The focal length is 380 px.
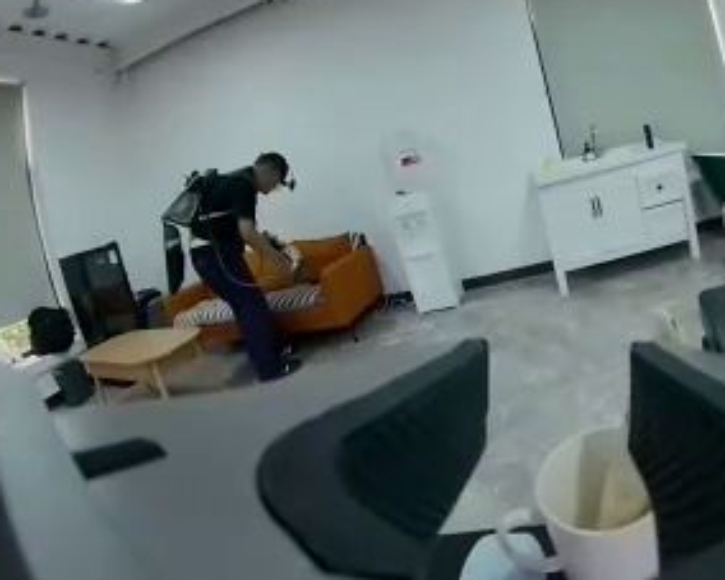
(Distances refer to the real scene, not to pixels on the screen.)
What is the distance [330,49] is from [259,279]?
190.8cm

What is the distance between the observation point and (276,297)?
3.185m

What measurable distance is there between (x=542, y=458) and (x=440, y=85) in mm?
2492

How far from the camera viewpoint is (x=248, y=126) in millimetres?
3387

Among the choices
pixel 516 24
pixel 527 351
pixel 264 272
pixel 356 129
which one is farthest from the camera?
pixel 264 272

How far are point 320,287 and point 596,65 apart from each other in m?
2.621

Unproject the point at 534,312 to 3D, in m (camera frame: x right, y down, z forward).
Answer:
(1.008, 0.183, 2.255)

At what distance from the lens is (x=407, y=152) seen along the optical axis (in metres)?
2.667

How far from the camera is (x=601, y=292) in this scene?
2.080 meters

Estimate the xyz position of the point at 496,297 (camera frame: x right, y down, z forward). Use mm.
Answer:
(915, 84, 2698)

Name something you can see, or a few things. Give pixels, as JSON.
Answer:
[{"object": "cup", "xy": [603, 517]}]

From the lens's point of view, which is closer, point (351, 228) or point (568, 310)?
point (568, 310)

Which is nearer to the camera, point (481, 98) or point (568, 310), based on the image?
point (568, 310)

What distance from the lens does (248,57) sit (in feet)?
10.472

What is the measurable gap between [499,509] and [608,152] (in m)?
2.354

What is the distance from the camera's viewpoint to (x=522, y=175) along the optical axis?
257.1cm

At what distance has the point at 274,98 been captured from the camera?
320.1 centimetres

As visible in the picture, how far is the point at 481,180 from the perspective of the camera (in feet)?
8.895
